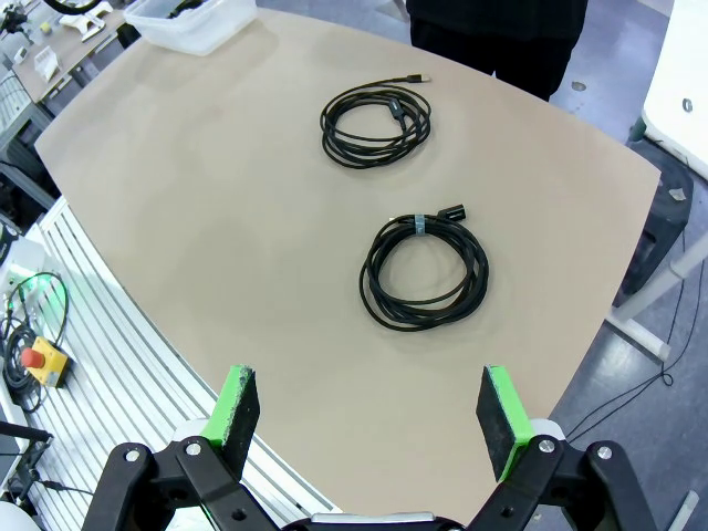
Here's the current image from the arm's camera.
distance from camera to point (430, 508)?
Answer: 347 mm.
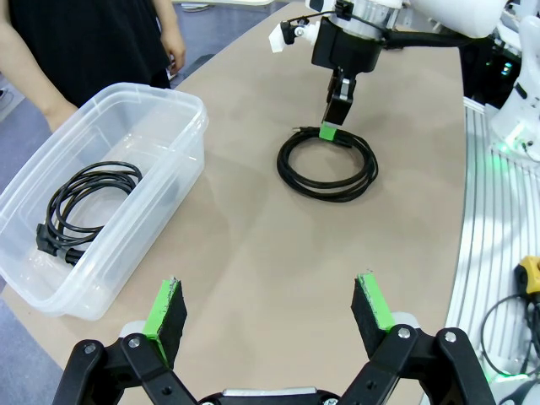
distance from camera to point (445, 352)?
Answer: 79 mm.
